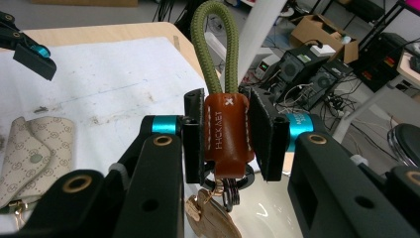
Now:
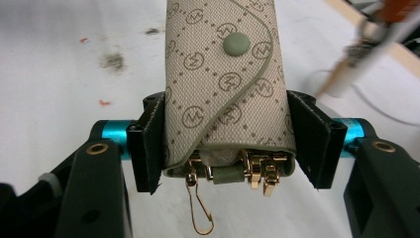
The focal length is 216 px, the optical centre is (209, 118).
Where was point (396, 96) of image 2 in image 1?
hidden
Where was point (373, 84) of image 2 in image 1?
hidden
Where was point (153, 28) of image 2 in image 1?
[42, 106]
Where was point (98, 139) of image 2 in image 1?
on the gripper
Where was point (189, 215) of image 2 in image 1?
out of view
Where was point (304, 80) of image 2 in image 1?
hidden
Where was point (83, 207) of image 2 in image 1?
on the gripper
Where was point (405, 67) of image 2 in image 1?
hidden
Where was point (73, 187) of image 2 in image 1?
on the gripper
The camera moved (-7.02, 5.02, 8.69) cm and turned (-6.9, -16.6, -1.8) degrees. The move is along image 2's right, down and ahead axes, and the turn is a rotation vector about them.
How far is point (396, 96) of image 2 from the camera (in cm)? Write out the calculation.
In image 1: hidden, so can't triangulate
Estimated depth ~ 25.1 cm
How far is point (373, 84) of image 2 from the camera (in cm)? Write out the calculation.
In image 1: hidden, so can't triangulate
Estimated depth ~ 25.8 cm
